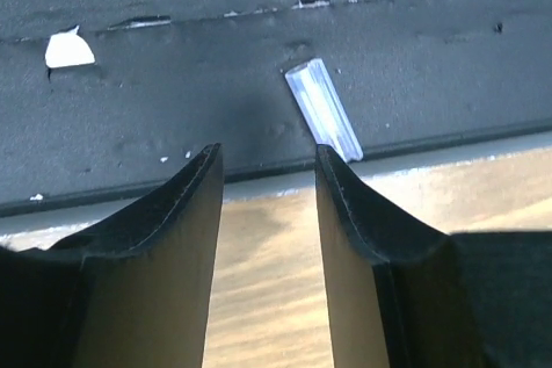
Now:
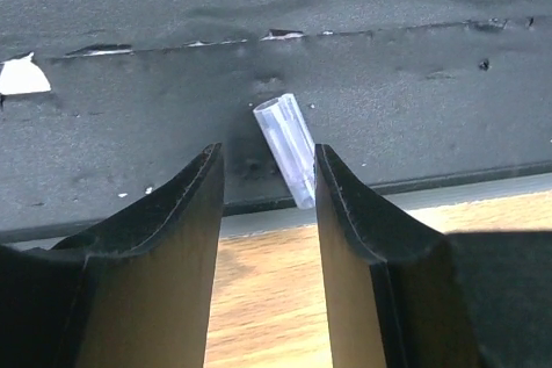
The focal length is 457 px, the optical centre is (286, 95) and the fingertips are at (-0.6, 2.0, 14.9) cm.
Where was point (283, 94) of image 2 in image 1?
[312, 60]
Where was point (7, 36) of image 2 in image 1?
[54, 11]
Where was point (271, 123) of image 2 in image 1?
[301, 86]
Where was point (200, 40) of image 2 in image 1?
[233, 9]
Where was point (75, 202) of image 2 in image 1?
[120, 167]
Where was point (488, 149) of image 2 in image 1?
[503, 107]
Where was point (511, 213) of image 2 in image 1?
[525, 167]
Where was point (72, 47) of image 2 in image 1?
[115, 19]
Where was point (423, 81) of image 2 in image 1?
[442, 45]
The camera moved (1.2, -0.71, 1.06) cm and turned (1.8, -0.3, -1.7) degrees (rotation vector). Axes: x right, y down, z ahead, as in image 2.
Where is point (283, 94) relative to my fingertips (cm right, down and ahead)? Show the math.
In image 1: (312, 60)
Lens distortion: small
With the camera's turn undone = (312, 60) rotated by (-1.8, 0.3, 1.7) degrees = (315, 75)
Shift in x = 315 - 283 = 32 px
Pixels from centre = 315 - 286 = 29 px
Depth = (focal length * move right - pixels from centre * move ahead) / shift = (457 * 1.2 - 29 * 1.06) / 32 = (548.4 - 30.74) / 32 = 517.66 / 32 = 16.2 cm
Right of the camera = (x - centre x) * depth / focal length = (283 - 286) * 16.2 / 457 = -0.1 cm
Down from the camera = (y - centre y) * depth / focal length = (94 - 95) * 16.2 / 457 = 0.0 cm
From the fingertips = (right, down, depth) - fingertips = (-0.1, 0.0, 16.2) - (-0.6, 2.0, 14.9) = (0.5, -2.0, 1.3) cm
If I closed now, would that point be between the fingertips? no
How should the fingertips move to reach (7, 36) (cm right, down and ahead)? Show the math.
In image 1: (54, 11)
Lens distortion: small
With the camera's turn undone = (54, 11) rotated by (-1.8, 0.3, 1.7) degrees = (61, 19)
Shift in x = 61 - 7 = 54 px
Pixels from centre = 61 - 286 = -225 px
Depth = (focal length * move right - pixels from centre * move ahead) / shift = (457 * 1.2 - (-225) * 1.06) / 54 = (548.4 - (-238.5)) / 54 = 786.9 / 54 = 14.6 cm
Right of the camera = (x - centre x) * depth / focal length = (7 - 286) * 14.6 / 457 = -8.9 cm
Down from the camera = (y - centre y) * depth / focal length = (36 - 95) * 14.6 / 457 = -1.9 cm
From the fingertips = (right, down, depth) - fingertips = (-8.9, -1.9, 14.6) - (-0.6, 2.0, 14.9) = (-8.3, -3.9, -0.3) cm
If I closed now, would that point be between the fingertips? no
